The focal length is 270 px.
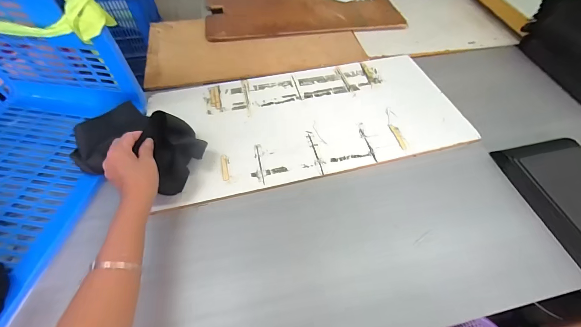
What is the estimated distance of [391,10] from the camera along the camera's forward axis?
0.847 meters

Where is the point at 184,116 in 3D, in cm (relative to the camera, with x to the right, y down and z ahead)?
(-23.0, -10.1, 58.7)

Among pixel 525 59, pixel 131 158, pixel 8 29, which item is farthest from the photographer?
pixel 525 59

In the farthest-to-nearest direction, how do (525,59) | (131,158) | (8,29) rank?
1. (525,59)
2. (8,29)
3. (131,158)

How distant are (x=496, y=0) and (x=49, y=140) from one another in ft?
4.147

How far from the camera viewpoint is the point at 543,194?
474 mm

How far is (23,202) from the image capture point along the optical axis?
1.529 feet

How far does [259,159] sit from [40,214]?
1.268 feet

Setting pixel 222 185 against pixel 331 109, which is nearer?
pixel 222 185

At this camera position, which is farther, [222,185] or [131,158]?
[222,185]

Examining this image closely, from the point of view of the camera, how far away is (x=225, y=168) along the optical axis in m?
0.524

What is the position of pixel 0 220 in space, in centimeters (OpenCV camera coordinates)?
(-47.9, 9.5, 44.8)

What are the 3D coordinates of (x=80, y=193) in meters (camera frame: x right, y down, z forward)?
(-0.365, 0.052, 0.470)

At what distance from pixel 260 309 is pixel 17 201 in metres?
0.453

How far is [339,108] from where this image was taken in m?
0.620

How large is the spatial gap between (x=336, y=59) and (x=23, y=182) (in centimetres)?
71.5

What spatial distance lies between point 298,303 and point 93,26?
0.581 metres

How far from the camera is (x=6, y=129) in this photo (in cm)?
56.5

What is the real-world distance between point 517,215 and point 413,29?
0.592m

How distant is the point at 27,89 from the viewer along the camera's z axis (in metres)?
0.631

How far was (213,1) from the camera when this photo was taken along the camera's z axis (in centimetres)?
84.9

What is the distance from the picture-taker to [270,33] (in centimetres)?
76.7

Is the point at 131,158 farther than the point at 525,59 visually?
No
